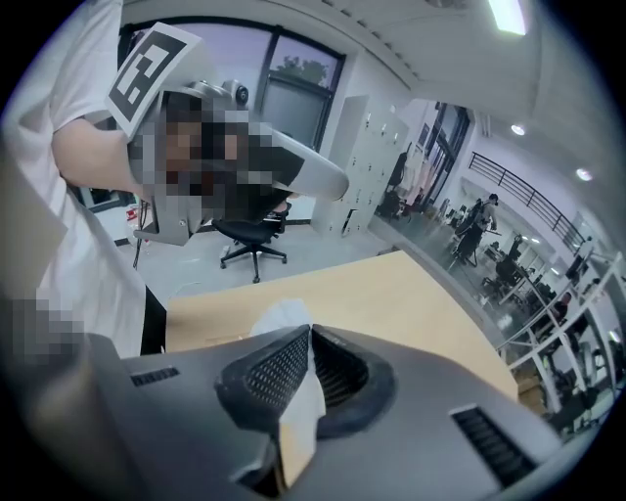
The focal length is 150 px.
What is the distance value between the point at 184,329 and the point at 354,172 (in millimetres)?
1918

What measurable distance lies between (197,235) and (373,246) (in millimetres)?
2531

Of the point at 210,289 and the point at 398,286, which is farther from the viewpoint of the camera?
the point at 210,289

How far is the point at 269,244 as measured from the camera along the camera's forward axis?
174.3 centimetres

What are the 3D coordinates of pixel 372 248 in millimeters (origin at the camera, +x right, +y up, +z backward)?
(974, 79, -2283)

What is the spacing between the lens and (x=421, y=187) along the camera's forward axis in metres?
2.461

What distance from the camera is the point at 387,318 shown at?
15.70 inches

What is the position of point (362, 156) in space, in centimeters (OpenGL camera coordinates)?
(58.2, 110.8, -147.6)

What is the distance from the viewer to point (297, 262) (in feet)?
5.394

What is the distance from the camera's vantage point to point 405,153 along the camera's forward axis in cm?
198.4

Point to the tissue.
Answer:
[283,318]

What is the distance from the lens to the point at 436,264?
1.864m

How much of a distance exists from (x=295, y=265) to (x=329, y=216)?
804 mm

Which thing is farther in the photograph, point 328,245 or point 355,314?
point 328,245

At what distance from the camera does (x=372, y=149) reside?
145.9 centimetres

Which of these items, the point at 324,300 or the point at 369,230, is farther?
the point at 369,230

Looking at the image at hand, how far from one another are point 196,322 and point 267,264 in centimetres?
126.0

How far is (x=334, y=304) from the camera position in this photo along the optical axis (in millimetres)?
399
